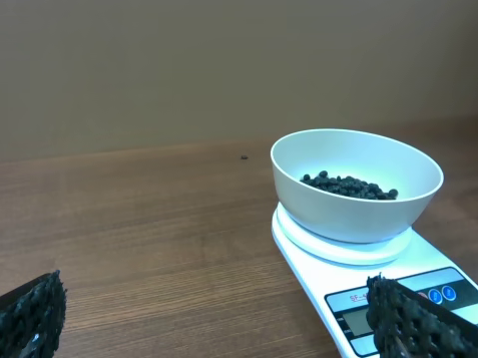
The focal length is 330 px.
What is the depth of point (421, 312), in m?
0.075
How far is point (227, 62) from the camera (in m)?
0.569
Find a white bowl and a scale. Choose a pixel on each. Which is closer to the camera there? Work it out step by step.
White bowl: pixel (357, 153), depth ≈ 39.9 cm
Scale: pixel (333, 264), depth ≈ 30.8 cm
Depths: 30.8 < 39.9
Closer to the camera: scale
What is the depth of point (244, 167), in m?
0.534
